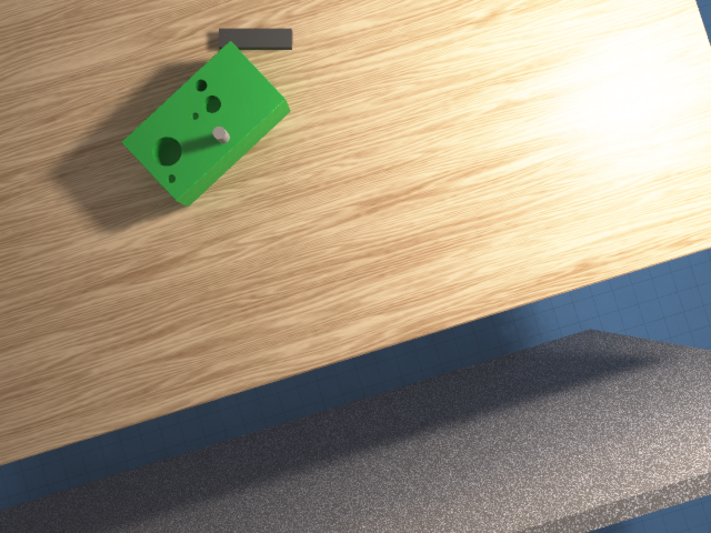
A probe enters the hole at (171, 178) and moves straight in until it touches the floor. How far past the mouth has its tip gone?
around 0.006m

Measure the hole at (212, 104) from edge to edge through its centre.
around 0.021m

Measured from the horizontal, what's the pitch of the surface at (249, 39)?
around 0°

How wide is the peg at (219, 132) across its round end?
around 0.015m

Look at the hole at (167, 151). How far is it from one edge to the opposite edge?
around 0.035m

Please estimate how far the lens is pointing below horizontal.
around 88°

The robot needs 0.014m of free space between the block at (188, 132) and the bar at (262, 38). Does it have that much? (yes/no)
no

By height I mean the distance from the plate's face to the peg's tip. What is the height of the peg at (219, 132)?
around 0.026m

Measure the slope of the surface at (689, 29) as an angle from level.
around 0°

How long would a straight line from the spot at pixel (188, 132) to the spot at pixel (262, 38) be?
around 0.161m

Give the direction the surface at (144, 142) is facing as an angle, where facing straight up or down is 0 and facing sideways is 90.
around 0°

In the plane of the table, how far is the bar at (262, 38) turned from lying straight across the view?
around 0°

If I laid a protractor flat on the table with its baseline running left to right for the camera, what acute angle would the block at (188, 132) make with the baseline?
around 43°

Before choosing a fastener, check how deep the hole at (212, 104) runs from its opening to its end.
around 0.016m

